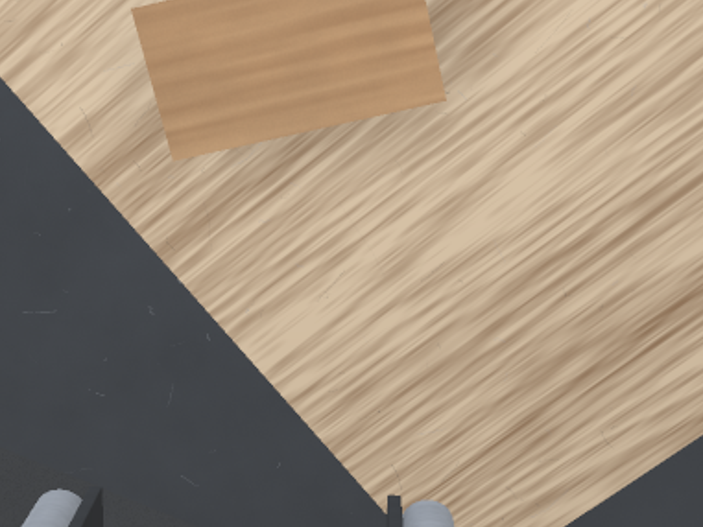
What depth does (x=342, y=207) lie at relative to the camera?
39.8cm

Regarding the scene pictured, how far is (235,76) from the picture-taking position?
33.7 centimetres

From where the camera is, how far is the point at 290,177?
1.296 ft

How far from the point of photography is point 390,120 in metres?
0.386

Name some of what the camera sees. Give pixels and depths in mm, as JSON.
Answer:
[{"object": "block", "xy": [290, 52], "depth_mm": 334}]

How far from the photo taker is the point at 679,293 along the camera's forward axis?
403mm

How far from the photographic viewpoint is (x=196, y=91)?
33.9cm
